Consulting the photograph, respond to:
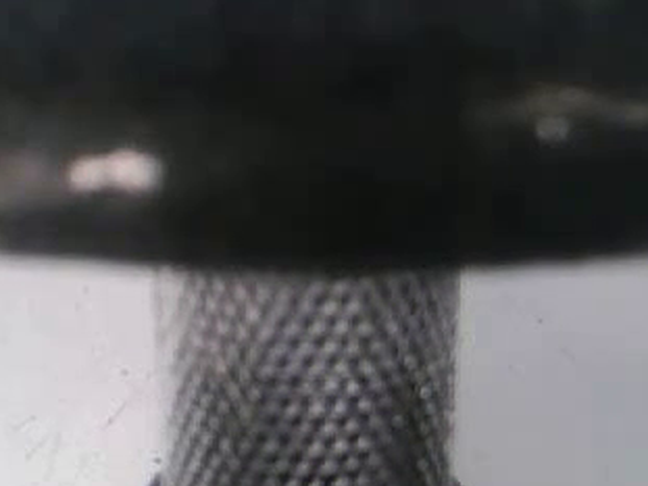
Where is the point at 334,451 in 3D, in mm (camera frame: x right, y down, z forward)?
(1, 16, 77)

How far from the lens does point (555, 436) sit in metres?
0.166

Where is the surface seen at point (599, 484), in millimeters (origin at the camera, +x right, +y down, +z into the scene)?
(44, 39, 165)

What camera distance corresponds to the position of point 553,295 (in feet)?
0.548

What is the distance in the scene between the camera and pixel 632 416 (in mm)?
165

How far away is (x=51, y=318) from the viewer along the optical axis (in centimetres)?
17.4

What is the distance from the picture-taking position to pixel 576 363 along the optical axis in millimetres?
166

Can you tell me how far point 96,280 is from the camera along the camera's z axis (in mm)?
174

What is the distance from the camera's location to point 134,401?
171 mm

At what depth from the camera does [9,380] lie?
17.5 centimetres

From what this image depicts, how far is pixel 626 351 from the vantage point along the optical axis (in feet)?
0.543

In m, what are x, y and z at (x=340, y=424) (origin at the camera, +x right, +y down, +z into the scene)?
(0.001, 0.014, 0.077)
